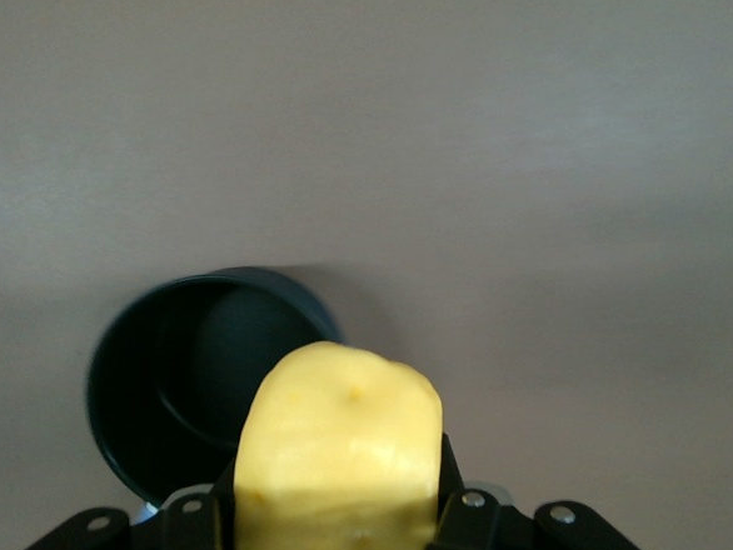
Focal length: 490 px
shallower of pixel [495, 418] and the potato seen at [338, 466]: The potato seen at [338, 466]
